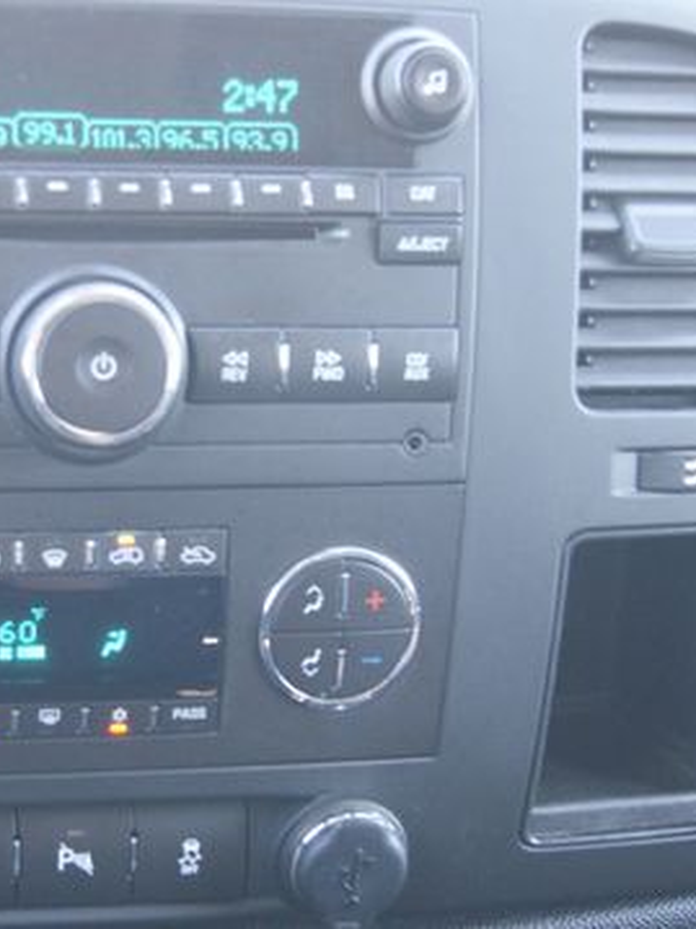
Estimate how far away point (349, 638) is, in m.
0.52
